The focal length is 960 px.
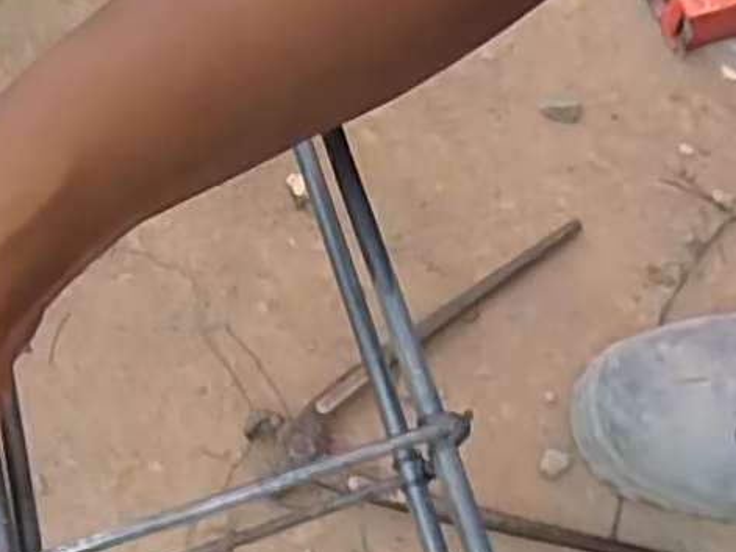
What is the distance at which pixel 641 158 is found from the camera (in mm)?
622

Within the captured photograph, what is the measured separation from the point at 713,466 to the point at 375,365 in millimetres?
235

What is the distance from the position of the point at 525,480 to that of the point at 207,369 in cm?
18.6

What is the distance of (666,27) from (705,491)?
31.1cm

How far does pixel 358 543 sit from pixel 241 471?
7.3 cm

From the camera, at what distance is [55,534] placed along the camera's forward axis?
49.4cm

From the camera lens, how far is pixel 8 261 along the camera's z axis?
0.685 ft

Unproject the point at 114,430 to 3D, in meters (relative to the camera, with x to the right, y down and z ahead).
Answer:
(-0.142, 0.087, 0.526)

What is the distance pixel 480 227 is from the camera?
0.593 meters

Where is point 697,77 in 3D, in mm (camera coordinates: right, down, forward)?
(211, -128, 649)

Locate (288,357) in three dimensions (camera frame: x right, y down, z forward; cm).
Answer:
(-4.6, 4.6, 54.4)

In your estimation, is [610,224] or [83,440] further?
[610,224]

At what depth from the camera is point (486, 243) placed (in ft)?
1.921

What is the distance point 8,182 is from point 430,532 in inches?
7.16

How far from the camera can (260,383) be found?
53.5cm

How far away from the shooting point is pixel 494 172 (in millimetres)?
614

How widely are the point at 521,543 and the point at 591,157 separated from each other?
0.246 m

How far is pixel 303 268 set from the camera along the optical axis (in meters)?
0.580

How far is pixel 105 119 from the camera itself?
212mm
